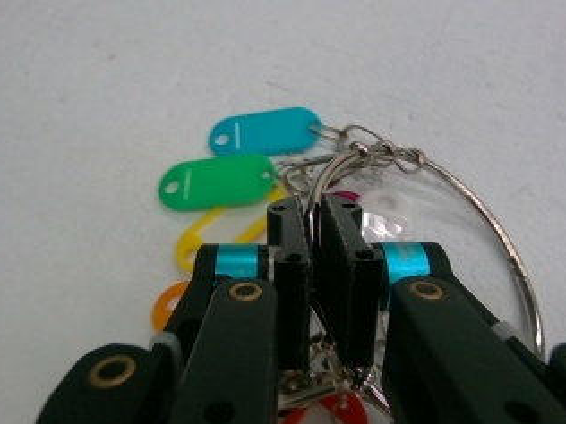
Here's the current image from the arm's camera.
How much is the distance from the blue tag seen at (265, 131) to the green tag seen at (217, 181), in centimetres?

3.2 centimetres

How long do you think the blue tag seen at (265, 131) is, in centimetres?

4.6 centimetres

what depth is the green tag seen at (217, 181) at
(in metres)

0.153 metres

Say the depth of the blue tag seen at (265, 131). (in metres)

0.166 metres

